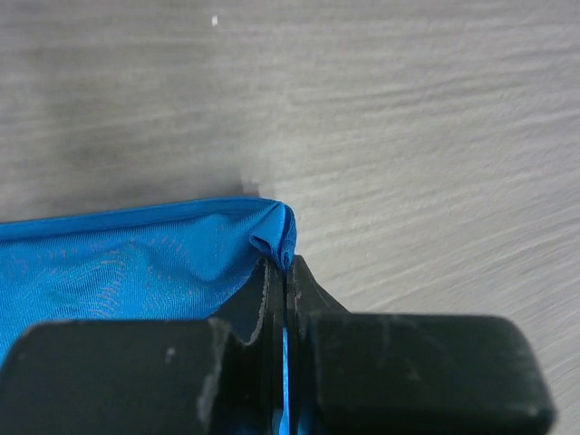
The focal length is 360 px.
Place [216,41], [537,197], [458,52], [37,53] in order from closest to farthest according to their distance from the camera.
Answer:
[37,53], [216,41], [458,52], [537,197]

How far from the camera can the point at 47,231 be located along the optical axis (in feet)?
0.42

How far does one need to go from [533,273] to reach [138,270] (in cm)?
27.3

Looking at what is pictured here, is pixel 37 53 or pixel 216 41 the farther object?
pixel 216 41

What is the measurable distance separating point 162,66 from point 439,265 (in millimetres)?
186

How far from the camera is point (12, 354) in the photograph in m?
0.03

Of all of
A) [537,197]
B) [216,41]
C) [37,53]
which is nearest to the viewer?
[37,53]

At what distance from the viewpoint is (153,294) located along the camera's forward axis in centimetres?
14.9

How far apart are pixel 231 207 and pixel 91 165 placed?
56 millimetres

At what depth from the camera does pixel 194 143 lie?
14.4 centimetres

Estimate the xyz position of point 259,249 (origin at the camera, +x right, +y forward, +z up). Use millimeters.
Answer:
(-13, 153, -13)

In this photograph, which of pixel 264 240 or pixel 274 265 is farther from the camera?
pixel 264 240

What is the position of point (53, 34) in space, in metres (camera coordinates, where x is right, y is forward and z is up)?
(-0.079, 0.117, 0.062)

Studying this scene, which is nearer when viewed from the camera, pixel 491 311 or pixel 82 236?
pixel 82 236

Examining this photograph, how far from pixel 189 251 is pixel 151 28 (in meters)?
0.09

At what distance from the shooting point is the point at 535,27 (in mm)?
205

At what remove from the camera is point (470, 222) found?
223mm

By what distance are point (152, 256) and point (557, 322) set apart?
1.078 ft

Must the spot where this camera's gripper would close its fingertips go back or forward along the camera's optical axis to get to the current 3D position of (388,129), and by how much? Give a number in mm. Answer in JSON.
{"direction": "forward", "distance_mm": 31}

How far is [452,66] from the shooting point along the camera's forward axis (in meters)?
0.19

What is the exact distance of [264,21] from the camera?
14.3 cm

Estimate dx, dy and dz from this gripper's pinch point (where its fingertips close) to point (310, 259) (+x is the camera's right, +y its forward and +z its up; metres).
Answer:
(0.013, 0.031, -0.002)

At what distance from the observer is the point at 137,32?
0.13 m

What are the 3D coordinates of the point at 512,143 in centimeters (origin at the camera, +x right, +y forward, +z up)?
(13.9, 22.1, 4.8)

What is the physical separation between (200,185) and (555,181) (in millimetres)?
246

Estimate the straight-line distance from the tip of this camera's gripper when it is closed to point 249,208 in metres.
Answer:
0.03

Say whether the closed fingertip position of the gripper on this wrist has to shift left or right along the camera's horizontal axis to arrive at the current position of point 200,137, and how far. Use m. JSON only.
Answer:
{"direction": "left", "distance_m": 0.033}
